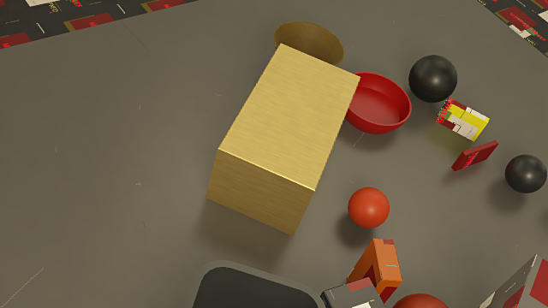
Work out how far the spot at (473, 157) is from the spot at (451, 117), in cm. 6.1
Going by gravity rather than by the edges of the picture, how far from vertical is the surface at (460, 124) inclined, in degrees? 0
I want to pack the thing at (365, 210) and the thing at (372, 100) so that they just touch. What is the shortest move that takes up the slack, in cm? 9.3
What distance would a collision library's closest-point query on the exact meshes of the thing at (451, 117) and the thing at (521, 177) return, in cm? 4.7
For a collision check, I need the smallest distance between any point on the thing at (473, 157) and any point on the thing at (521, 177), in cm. 2.1
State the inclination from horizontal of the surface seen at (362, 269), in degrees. 90
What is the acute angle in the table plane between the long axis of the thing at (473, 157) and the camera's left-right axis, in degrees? 30
